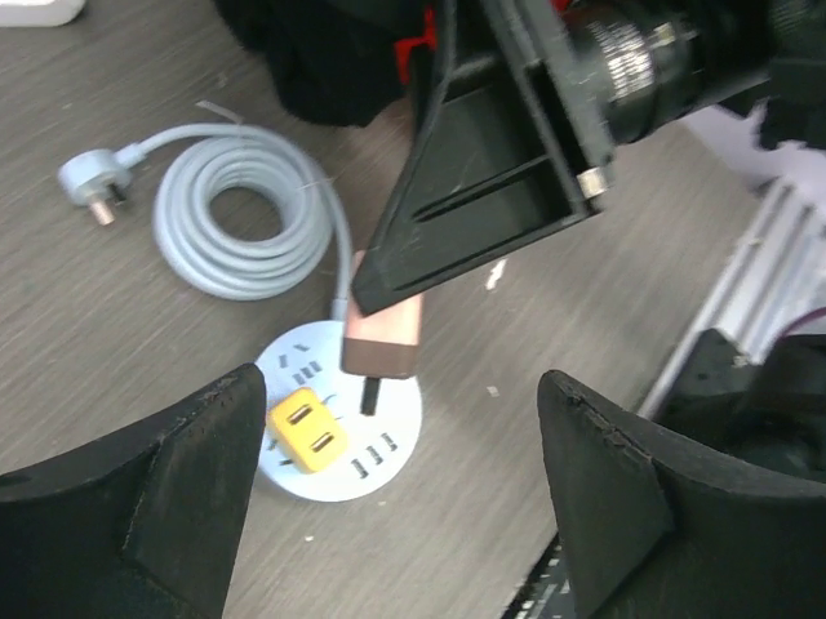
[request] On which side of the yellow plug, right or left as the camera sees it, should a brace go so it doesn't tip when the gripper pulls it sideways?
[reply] Right
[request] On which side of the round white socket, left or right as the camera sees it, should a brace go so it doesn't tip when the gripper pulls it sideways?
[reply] Right
